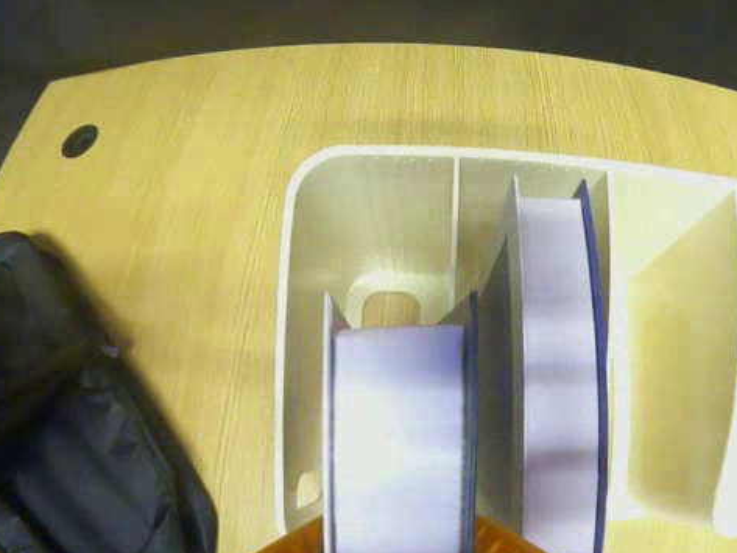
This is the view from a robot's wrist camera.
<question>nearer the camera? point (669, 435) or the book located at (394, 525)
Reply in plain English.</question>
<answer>For point (669, 435) versus the book located at (394, 525), closer to the camera is the book located at (394, 525).</answer>
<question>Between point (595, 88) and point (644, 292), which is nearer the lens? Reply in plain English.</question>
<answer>Of point (644, 292) and point (595, 88), the one in front from the camera's view is point (644, 292).</answer>
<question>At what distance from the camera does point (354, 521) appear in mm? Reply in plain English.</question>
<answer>The image puts point (354, 521) at a depth of 102 millimeters.</answer>
